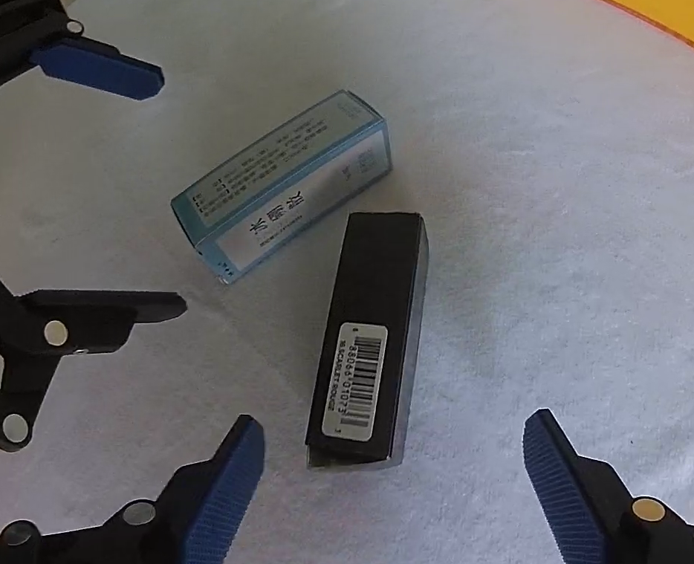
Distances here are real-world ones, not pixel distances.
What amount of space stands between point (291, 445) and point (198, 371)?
4.5cm

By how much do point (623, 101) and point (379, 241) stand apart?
0.150 meters

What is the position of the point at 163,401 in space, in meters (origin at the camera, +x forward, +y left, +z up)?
(0.156, 0.069, -0.043)

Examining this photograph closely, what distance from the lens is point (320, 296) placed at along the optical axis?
163mm

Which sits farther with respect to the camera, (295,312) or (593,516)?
(295,312)

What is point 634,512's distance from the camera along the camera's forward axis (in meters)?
0.063

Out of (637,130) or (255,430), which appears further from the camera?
(637,130)

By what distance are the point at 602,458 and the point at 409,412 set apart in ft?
0.212

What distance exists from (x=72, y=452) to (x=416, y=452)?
13.8 centimetres

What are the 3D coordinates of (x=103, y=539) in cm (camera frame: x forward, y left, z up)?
(6.5, 4.6, -4.5)

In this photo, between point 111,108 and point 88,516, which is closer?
point 88,516

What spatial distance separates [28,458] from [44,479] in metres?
0.015

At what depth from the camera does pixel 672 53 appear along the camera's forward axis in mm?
193

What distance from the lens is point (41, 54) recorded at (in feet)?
0.425

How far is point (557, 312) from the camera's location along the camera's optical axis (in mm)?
143

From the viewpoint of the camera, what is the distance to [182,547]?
0.066m

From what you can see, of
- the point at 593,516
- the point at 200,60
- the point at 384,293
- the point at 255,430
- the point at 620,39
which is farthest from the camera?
the point at 200,60

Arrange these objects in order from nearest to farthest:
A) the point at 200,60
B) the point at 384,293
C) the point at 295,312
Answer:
1. the point at 384,293
2. the point at 295,312
3. the point at 200,60

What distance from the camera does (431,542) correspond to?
0.390ft

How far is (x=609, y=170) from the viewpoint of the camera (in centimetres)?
16.4

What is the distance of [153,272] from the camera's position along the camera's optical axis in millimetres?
183

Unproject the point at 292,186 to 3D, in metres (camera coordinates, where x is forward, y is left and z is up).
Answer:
(0.156, 0.019, 0.033)

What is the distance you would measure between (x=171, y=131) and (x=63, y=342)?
15.3 cm
